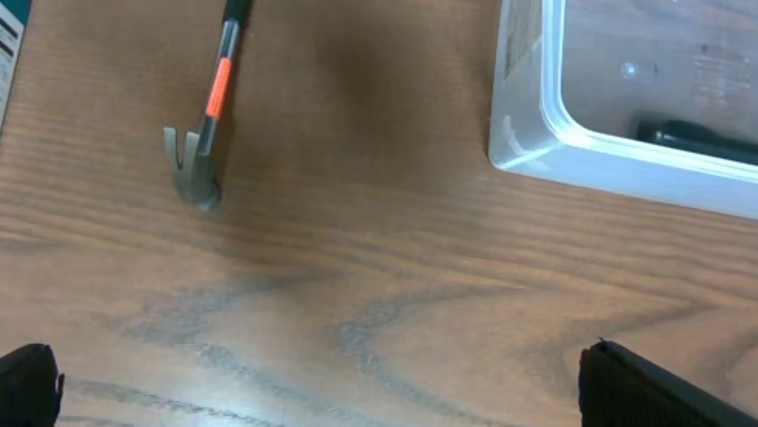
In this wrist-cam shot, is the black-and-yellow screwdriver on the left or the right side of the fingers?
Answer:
Right
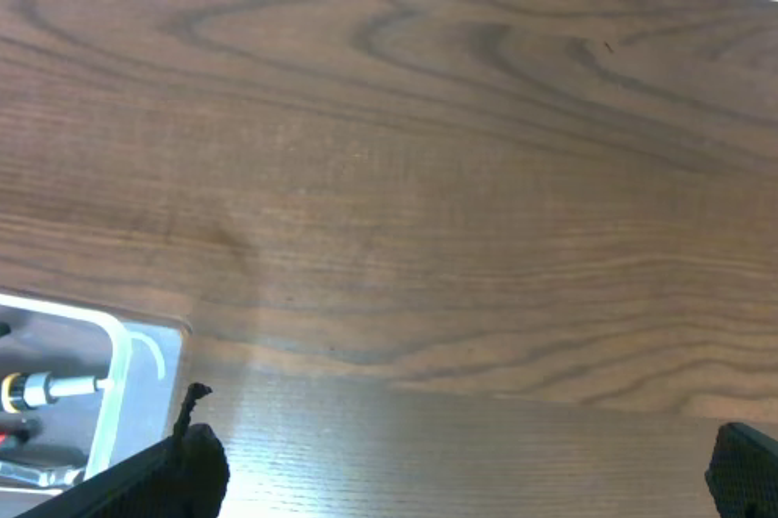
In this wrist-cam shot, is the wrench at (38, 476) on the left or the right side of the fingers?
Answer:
Left
